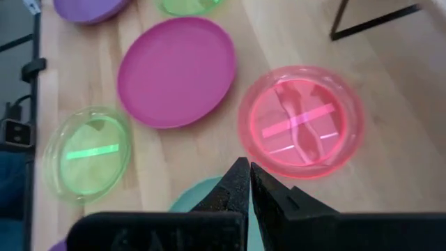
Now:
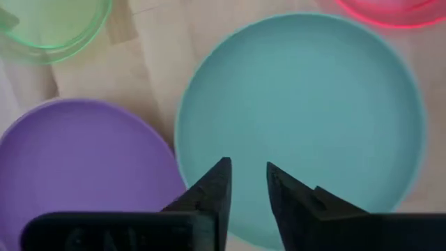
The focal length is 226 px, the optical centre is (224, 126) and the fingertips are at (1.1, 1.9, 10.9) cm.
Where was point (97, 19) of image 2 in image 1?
[116, 174]
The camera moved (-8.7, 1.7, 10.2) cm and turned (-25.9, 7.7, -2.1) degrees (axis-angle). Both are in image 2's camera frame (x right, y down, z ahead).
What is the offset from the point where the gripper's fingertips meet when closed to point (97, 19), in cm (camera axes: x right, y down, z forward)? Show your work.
Same point in image 1: (116, 174)
Lens distortion: small
Without the rotation = (116, 174) rotated by (25.9, -7.7, 2.1) degrees = (74, 65)
Parallax in y = 65 - 19 = 46 px
Pixels from centre = 65 - 126 = -61 px
Depth = (focal length × move down - pixels from centre × move ahead) / parallax = (226 × 1.7 - (-61) × 10.2) / 46 = (384.2 - (-622.2)) / 46 = 1006.4 / 46 = 21.9 cm
Right of the camera ≈ -12.4 cm
Down from the camera ≈ -10.5 cm
From the fingertips = (right, down, depth) - fingertips = (-12.4, -10.5, 21.9) - (1.1, 1.9, 10.9) = (-13.5, -12.4, 11.0) cm
Between the fingers? no
